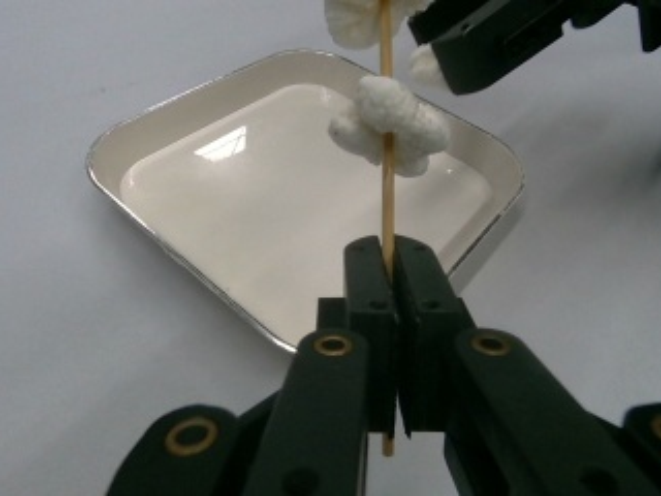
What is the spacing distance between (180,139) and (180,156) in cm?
1.2

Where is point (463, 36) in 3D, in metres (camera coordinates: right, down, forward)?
(0.043, -0.068, 0.143)

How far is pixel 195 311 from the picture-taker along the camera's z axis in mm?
162

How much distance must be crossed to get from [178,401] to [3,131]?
0.167 meters

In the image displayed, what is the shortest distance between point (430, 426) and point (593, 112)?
0.277 meters

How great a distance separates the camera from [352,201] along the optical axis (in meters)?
0.202

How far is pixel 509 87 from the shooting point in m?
0.287

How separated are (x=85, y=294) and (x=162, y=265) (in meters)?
0.028

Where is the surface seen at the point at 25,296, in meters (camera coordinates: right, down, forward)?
(-0.108, 0.017, 0.159)

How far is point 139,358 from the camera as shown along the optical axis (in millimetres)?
149

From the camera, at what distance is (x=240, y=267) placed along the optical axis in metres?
0.174

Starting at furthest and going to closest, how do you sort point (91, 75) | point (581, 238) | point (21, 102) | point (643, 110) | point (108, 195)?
point (643, 110), point (91, 75), point (21, 102), point (581, 238), point (108, 195)

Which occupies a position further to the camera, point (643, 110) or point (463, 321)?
point (643, 110)

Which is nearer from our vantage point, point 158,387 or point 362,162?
point 158,387

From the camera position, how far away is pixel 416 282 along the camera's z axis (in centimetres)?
8.5

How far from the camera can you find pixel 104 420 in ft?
0.444

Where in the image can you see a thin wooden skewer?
(387,203)

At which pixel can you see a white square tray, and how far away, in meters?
(240, 195), 0.199 meters

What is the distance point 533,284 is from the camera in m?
0.185
